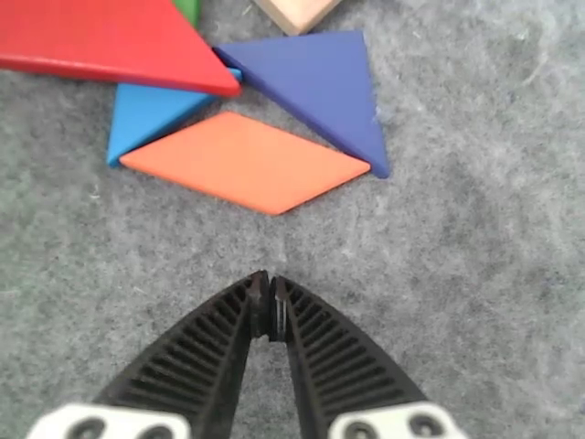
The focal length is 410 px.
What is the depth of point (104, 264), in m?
0.128
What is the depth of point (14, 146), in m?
0.125
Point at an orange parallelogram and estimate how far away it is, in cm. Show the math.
Position in the image: (242, 160)
Edge pixels: (232, 201), (259, 120)
Apparent size = sqrt((259 - 232)^2 + (201 - 120)^2) = 85 px
True size: about 2.7 cm
Depth = focal length * true size / apparent size = 410 * 2.7 / 85 = 13.0 cm
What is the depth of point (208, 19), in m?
0.138
